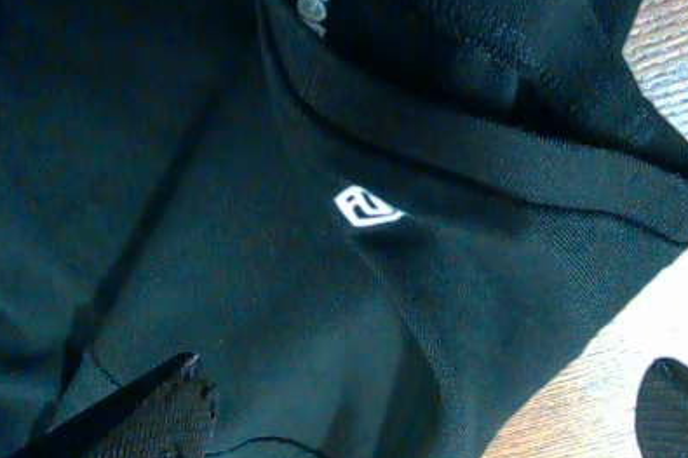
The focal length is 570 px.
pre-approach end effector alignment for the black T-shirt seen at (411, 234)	Left by 0.3 cm; up by 0.6 cm.
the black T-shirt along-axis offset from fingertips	4.1 cm.
